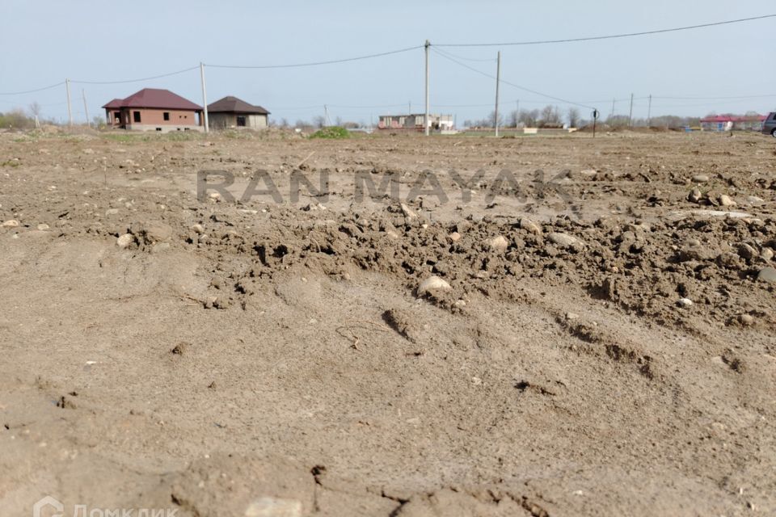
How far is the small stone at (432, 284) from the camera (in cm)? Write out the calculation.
Opposite edges: (416, 292), (451, 287)
Real size ≈ 21.4 cm
Size in the image = √((451 - 416)² + (292 - 287)²) = 35 px
Focal length ≈ 580 px
Distance = focal length × real size / size in the image = 580 × 21.4 / 35 = 354.6 cm
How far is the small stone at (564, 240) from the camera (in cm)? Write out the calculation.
Opposite edges: (547, 235), (584, 246)
Real size ≈ 27.3 cm
Size in the image = √((584 - 547)² + (246 - 235)²) = 39 px
Distance = focal length × real size / size in the image = 580 × 27.3 / 39 = 406.0 cm
